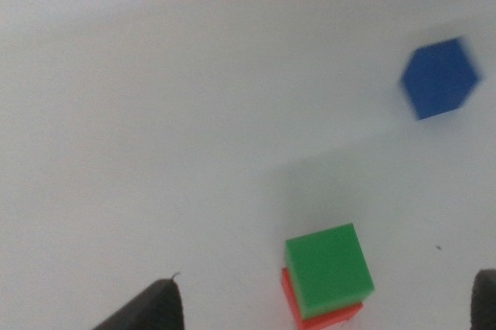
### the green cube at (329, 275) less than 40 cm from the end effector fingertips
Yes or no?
yes

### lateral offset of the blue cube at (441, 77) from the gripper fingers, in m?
Maybe 0.12 m right.

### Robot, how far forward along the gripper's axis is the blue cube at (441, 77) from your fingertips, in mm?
352 mm from the fingertips.

